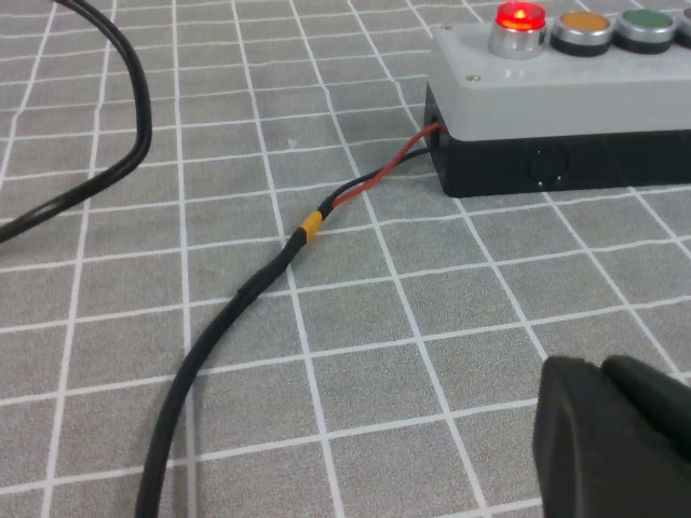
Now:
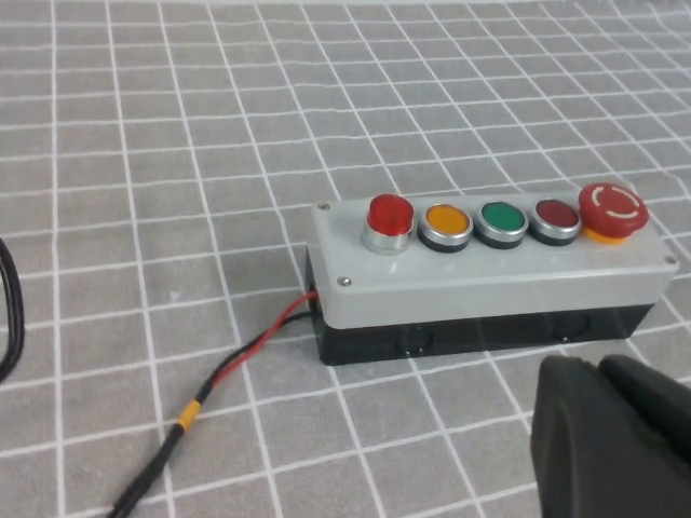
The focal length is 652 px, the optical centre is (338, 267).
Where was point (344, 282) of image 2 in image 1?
[474, 79]
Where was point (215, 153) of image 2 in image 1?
[328, 41]
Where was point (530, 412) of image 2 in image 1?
[685, 237]
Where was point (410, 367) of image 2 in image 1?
[544, 199]
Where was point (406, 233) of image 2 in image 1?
[539, 32]
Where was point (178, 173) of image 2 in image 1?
[292, 55]
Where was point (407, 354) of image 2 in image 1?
[540, 186]
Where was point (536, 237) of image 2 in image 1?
[685, 46]
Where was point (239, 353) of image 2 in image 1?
[359, 181]
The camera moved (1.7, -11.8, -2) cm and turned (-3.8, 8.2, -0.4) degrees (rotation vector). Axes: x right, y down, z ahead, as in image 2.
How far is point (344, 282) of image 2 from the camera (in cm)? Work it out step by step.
Match in image 1: (474, 79)
Lens distortion: small
Corrected for the turn = (474, 79) rotated by (3.8, -8.2, 0.4) degrees = (382, 36)
Parallax in y = 36 - 282 = -246 px
Pixels from centre = 36 - 267 = -231 px
Depth = (focal length * move down - pixels from centre * move ahead) / parallax = (652 * (-11.8) - (-231) * (-2)) / (-246) = (-7693.6 - 462) / (-246) = -8155.6 / (-246) = 33.2 cm
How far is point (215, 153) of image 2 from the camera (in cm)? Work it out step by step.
Match in image 1: (328, 41)
Lens distortion: small
Corrected for the turn = (328, 41) rotated by (3.8, -8.2, 0.4) degrees = (234, -12)
Parallax in y = -12 - 153 = -165 px
Pixels from centre = -12 - 267 = -279 px
Depth = (focal length * move down - pixels from centre * move ahead) / parallax = (652 * (-11.8) - (-279) * (-2)) / (-165) = (-7693.6 - 558) / (-165) = -8251.6 / (-165) = 50.0 cm
